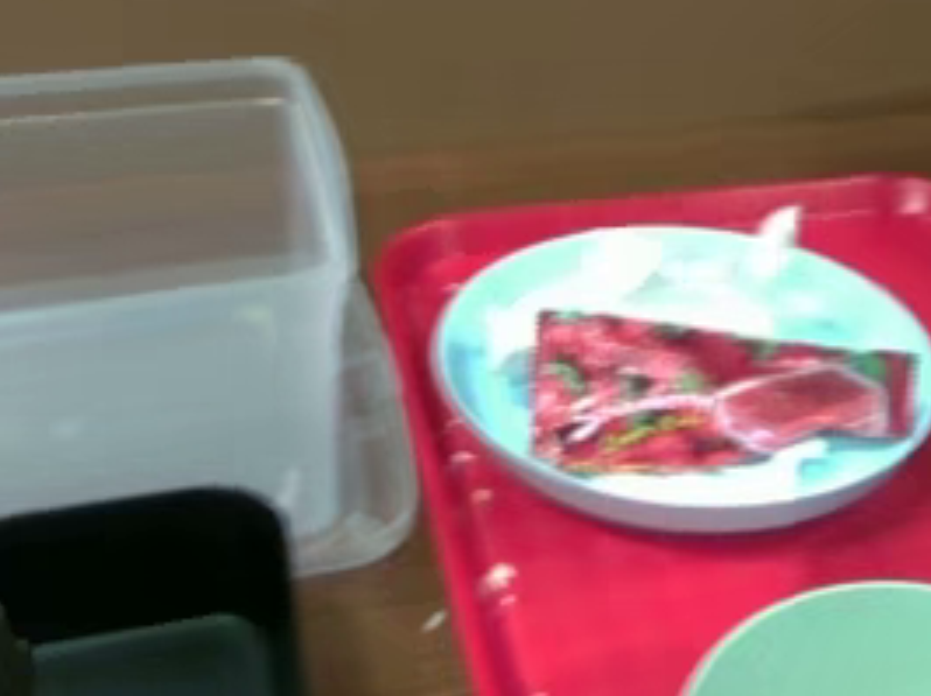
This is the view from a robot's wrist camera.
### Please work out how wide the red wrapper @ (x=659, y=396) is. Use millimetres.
47

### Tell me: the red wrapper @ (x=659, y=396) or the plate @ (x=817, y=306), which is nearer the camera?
red wrapper

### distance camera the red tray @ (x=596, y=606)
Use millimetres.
334

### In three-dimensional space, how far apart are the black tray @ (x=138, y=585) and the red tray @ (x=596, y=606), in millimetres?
130

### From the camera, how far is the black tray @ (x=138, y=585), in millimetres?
315

